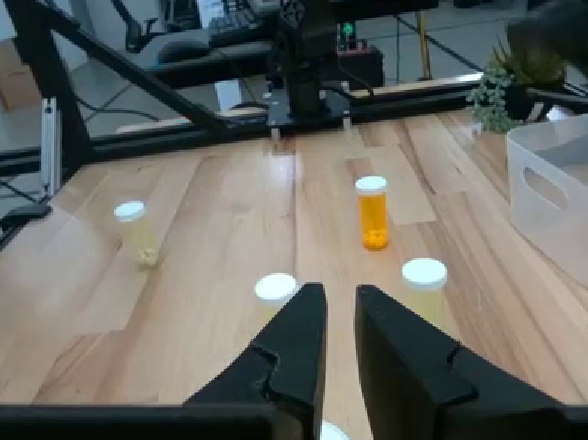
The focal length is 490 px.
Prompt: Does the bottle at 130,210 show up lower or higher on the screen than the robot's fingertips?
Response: Higher

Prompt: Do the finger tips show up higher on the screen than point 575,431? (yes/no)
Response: Yes

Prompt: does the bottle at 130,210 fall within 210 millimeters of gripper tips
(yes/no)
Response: No

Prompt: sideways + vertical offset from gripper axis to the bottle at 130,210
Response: Left 164 millimeters; down 90 millimeters

